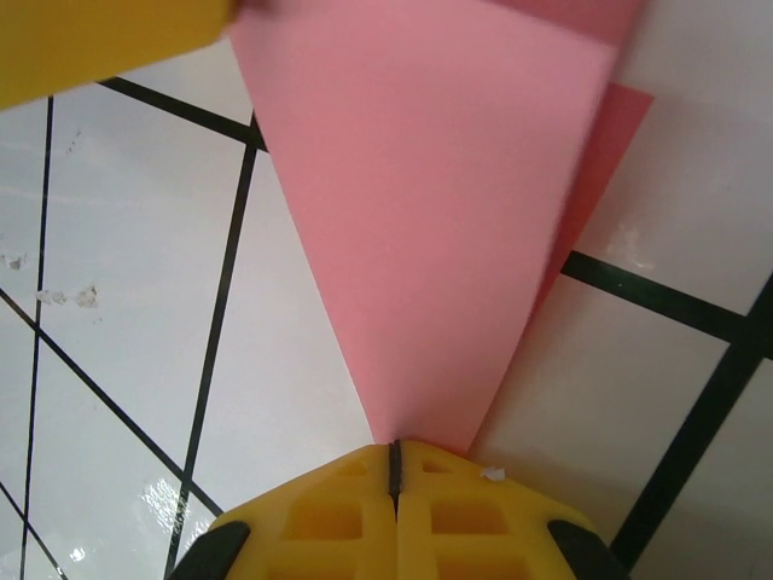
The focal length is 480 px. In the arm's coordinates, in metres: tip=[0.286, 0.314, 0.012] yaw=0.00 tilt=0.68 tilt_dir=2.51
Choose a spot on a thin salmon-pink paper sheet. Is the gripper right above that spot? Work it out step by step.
Thin salmon-pink paper sheet: pixel (425, 123)
Going straight down, the gripper lands at: (404, 465)
Offset right in the picture ≈ 0.011 m
Offset up in the picture ≈ 0.063 m
Picture right, in the arm's axes = (cos(yaw), sin(yaw)) = (cos(0.00), sin(0.00)) = (1.000, 0.000)
Picture up, in the arm's axes = (-sin(yaw), cos(yaw)) = (0.000, 1.000)
Move = offset right × picture right + offset up × picture up = 0.011 × (1.000, 0.000) + 0.063 × (0.000, 1.000) = (0.011, 0.063) m
Goal = tip + move = (0.286, 0.314) + (0.011, 0.063) = (0.297, 0.377) m
Length of the move = √(0.011² + 0.063²) = 0.064 m
Lined up (within 0.02 m)? 0.064 ≥ 0.02, so no
